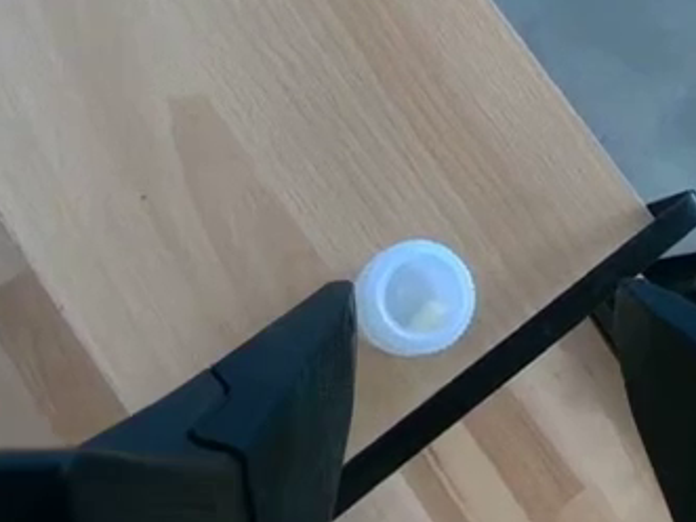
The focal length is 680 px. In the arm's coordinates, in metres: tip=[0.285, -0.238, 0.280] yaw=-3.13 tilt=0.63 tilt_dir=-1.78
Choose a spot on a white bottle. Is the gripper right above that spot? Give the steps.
White bottle: at (417, 297)
Spot straight below the gripper: (426, 329)
Gap right in the picture: about -0.003 m
Gap up in the picture: about 0.008 m
Picture right, in the arm's axes = (cos(yaw), sin(yaw)) = (cos(-3.13), sin(-3.13)) = (-1.000, -0.012)
Picture up, in the arm's axes = (-sin(yaw), cos(yaw)) = (0.012, -1.000)
Move = gap right * picture right + gap up * picture up = -0.003 * (-1.000, -0.012) + 0.008 * (0.012, -1.000) = (0.003, -0.008) m
New position = tip + move = (0.285, -0.238) + (0.003, -0.008) = (0.288, -0.246) m
Distance to move = sqrt(0.003^2 + (-0.008)^2) = 0.009 m
Lined up (within 0.02 m)? 0.009 < 0.02, so yes
